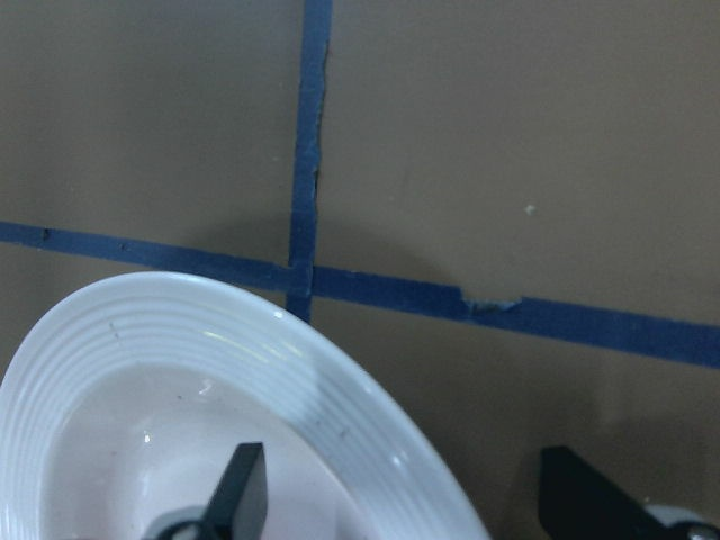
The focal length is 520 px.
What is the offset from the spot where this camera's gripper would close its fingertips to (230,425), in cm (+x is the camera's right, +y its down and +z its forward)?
(-5.5, -0.9, 0.8)

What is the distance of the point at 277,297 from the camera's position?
0.172 m

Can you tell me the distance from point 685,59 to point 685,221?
3.6 centimetres

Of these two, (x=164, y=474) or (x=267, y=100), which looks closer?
(x=267, y=100)

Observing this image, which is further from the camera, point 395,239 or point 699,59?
point 395,239

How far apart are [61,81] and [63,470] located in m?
0.157

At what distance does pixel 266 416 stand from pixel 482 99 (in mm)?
105

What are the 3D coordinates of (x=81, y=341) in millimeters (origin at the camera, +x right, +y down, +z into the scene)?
(-96, 25, 174)

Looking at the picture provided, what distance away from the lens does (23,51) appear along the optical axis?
228 millimetres

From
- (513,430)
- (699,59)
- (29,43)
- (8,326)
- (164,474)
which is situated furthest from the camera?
(8,326)

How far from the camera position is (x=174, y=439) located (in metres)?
0.182

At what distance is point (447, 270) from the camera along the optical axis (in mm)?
144

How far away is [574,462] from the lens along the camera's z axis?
0.431ft

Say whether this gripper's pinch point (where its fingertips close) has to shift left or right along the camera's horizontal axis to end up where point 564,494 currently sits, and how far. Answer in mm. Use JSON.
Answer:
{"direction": "right", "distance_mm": 39}

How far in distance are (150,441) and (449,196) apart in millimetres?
137

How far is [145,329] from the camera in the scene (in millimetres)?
159

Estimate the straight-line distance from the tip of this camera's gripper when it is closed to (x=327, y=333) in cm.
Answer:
4.5

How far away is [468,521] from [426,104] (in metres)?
0.104

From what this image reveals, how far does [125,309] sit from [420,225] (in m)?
0.095

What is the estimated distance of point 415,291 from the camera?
0.148 meters

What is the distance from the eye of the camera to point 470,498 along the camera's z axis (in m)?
0.145

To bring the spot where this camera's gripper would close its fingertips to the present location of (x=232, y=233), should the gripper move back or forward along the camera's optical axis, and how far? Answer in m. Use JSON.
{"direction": "forward", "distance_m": 0.020}

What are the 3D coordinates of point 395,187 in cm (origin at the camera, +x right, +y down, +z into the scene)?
(0.8, -2.3, 14.9)

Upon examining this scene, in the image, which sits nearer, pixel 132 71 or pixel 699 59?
pixel 699 59

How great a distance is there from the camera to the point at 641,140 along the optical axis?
0.119m

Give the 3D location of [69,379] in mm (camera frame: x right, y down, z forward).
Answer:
(-104, 40, 181)

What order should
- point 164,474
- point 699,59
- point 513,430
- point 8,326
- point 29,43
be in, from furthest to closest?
point 8,326, point 29,43, point 164,474, point 513,430, point 699,59
